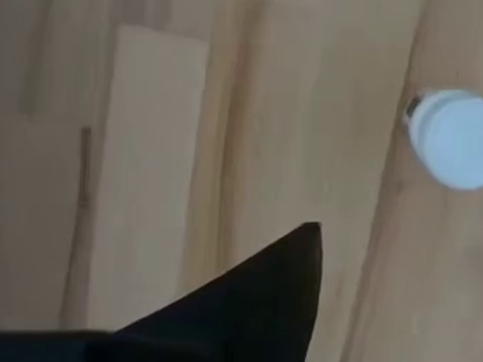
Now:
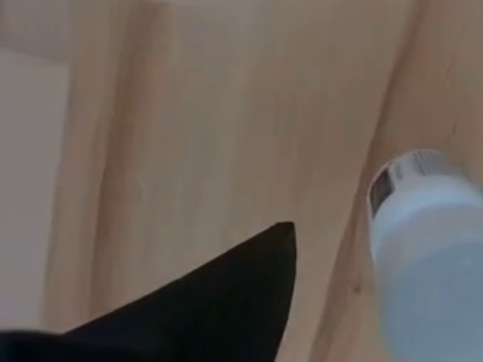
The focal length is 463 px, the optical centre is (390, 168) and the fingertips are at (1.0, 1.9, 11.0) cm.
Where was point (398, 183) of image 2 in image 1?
[425, 100]
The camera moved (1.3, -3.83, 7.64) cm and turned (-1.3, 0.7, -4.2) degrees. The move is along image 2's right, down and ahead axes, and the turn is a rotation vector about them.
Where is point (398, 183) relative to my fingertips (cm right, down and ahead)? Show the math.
Match in image 1: (425, 100)
Lens distortion: small
Corrected for the turn = (425, 100) rotated by (1.3, -0.7, 4.2) degrees = (425, 92)
Parallax in y = 92 − 183 = -91 px
Pixels from centre = 92 − 168 = -76 px
Depth = (focal length × move down − pixels from centre × move ahead) / parallax = (463 × (-3.83) − (-76) × 7.64) / (-91) = (-1773.29 − (-580.64)) / (-91) = -1192.65 / (-91) = 13.1 cm
Right of the camera = (x − centre x) × depth / focal length = (398 − 390) × 13.1 / 463 = 0.2 cm
Down from the camera = (y − centre y) × depth / focal length = (183 − 168) × 13.1 / 463 = 0.4 cm
Offset = (right, down, depth) − fingertips = (0.2, 0.4, 13.1) − (1.0, 1.9, 11.0) = (-0.8, -1.5, 2.1) cm
Between the fingers? no
